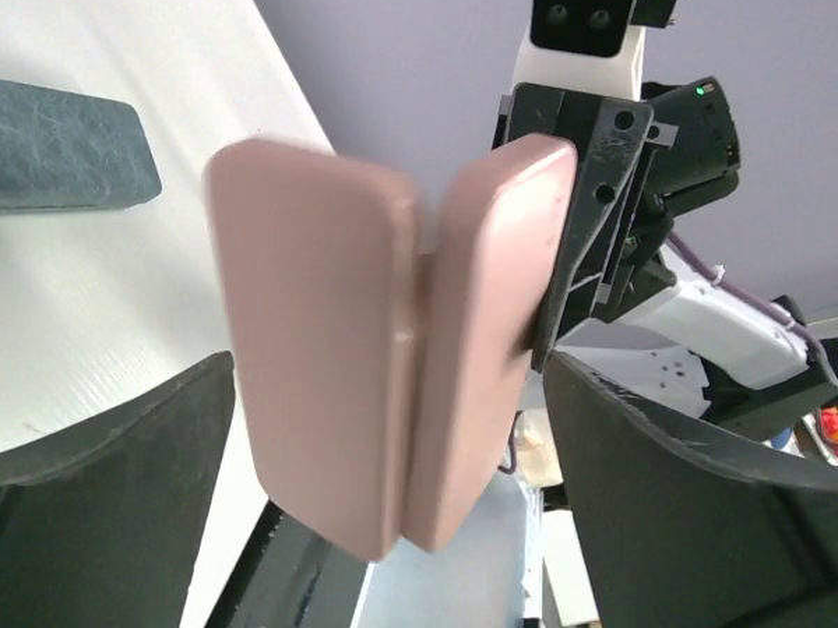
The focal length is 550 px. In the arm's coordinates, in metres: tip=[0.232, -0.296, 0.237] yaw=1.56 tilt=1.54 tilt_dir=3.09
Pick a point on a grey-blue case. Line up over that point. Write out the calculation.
Grey-blue case: at (35, 150)
Spot straight below the gripper: (389, 362)
Error right in the picture ≈ -0.050 m
Error up in the picture ≈ 0.164 m
Picture right, in the arm's axes = (cos(yaw), sin(yaw)) = (cos(1.56), sin(1.56)) = (0.011, 1.000)
Picture up, in the arm's axes = (-sin(yaw), cos(yaw)) = (-1.000, 0.011)
Move = error right · picture right + error up · picture up = -0.050 · (0.011, 1.000) + 0.164 · (-1.000, 0.011) = (-0.165, -0.048) m
Target = tip + move = (0.232, -0.296) + (-0.165, -0.048) = (0.067, -0.344) m
Length of the move = √((-0.165)² + (-0.048)²) = 0.172 m
Already lined up (within 0.02 m)? 0.172 ≥ 0.02, so no
